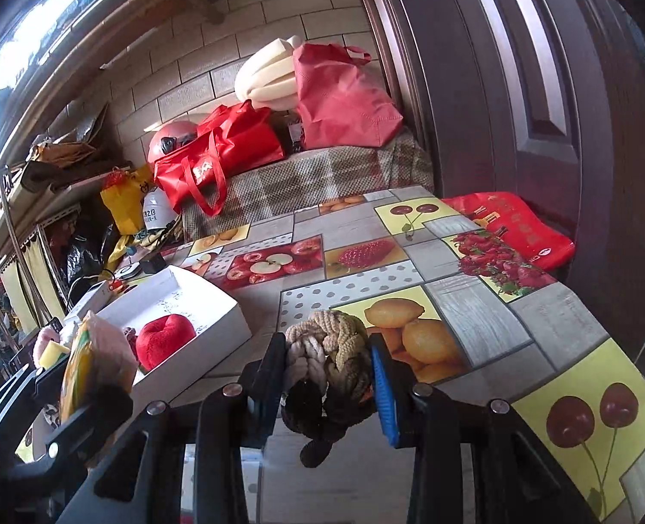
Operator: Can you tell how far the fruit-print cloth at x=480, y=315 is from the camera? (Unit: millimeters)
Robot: 193
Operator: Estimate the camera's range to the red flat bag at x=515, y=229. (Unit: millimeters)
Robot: 466
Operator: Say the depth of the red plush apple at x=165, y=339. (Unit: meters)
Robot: 0.198
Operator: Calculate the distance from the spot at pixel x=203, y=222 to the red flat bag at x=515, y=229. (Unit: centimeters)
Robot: 82.9
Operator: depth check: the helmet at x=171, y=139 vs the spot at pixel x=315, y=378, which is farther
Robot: helmet at x=171, y=139
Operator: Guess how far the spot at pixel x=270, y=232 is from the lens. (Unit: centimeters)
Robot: 52.1
